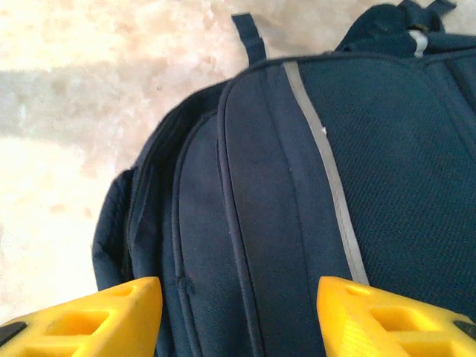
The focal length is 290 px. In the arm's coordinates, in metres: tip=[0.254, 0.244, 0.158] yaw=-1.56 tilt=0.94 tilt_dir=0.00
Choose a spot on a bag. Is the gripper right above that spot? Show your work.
Bag: at (305, 169)
Where the gripper would land: (237, 308)
Offset right in the picture: about 0.038 m
Offset up in the picture: about 0.070 m
Picture right, in the arm's axes = (cos(yaw), sin(yaw)) = (cos(-1.56), sin(-1.56)) = (0.011, -1.000)
Picture up, in the arm's axes = (-sin(yaw), cos(yaw)) = (1.000, 0.011)
Move = offset right * picture right + offset up * picture up = 0.038 * (0.011, -1.000) + 0.070 * (1.000, 0.011) = (0.070, -0.037) m
New position = tip + move = (0.254, 0.244) + (0.070, -0.037) = (0.324, 0.207) m
Distance to move = sqrt(0.070^2 + (-0.037)^2) = 0.079 m
Lined up (within 0.02 m)? 0.079 >= 0.02, so no
